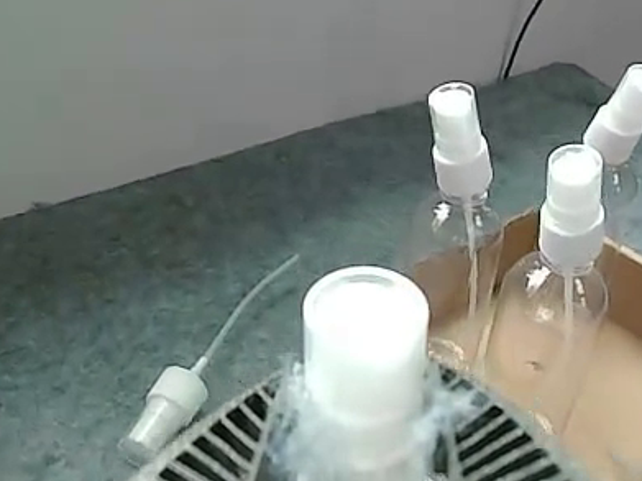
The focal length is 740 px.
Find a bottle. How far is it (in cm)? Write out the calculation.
Location: (552, 306)
Endpoints: (510, 270), (607, 302)
Span in pixels = sqrt((607 - 510)^2 + (302 - 270)^2) = 102 px
True span: about 4.4 cm
Distance = focal length * true span / span in pixels = 740 * 4.4 / 102 = 31.9 cm
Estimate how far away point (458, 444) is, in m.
0.11
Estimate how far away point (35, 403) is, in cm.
40.7
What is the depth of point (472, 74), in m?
0.73
